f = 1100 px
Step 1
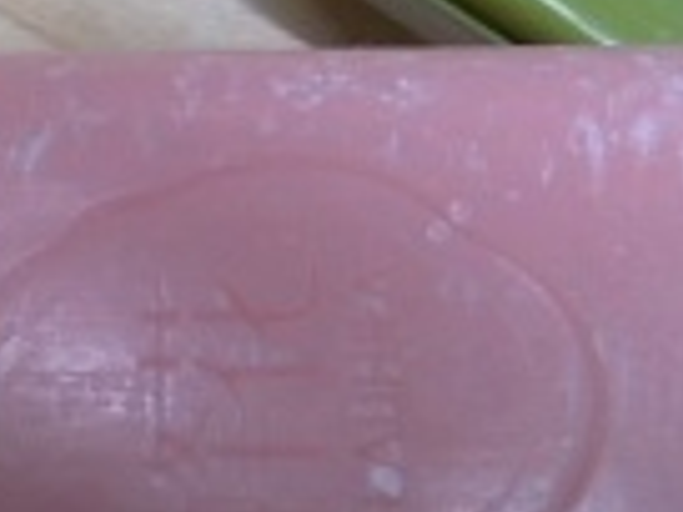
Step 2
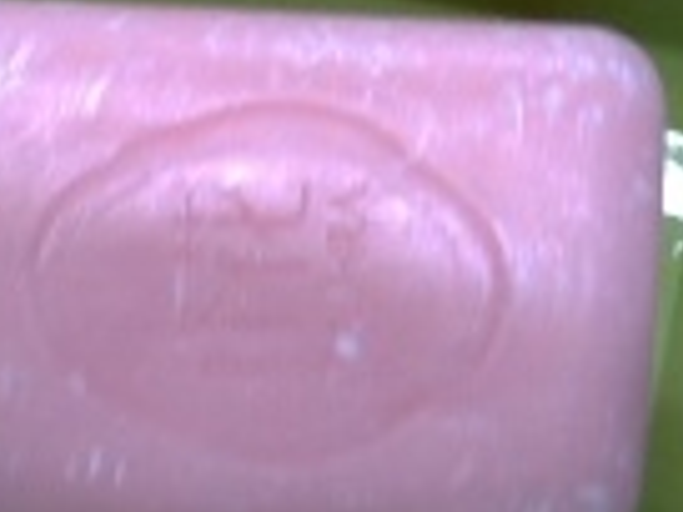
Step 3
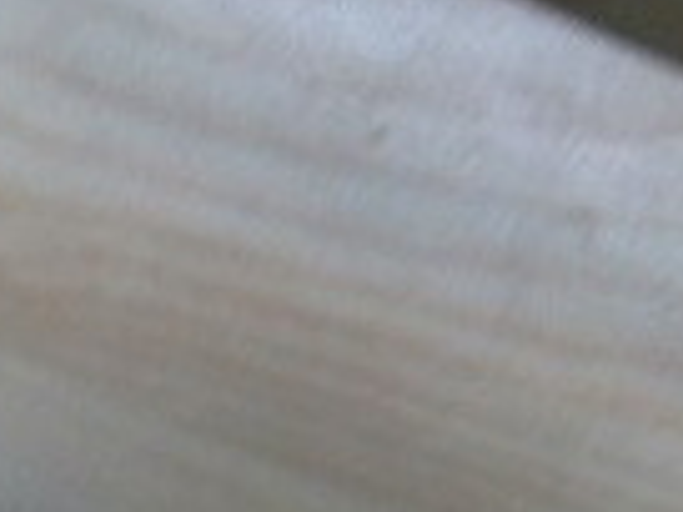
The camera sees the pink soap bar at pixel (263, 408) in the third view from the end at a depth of 0.071 meters.
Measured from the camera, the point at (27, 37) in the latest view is 0.144 meters away.
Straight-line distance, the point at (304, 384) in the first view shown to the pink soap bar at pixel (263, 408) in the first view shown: 0.003 meters.
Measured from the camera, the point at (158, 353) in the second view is 0.094 meters away.
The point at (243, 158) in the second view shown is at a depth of 0.095 meters.
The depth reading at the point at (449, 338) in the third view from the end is 0.073 meters.
